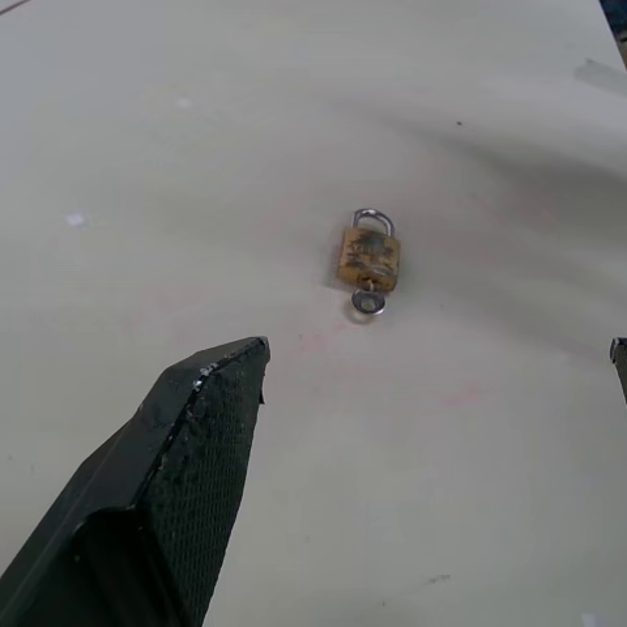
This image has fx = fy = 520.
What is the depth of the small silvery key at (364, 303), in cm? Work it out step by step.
Real size ≈ 1.2 cm
Edge pixels: (352, 303), (384, 303)
Size in pixels = 384 - 352 = 32 px
Distance = focal length · real size / size in pixels = 520 · 1.2 / 32 = 19.5 cm
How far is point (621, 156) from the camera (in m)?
0.321
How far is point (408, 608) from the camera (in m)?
0.119
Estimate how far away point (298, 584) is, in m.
0.108
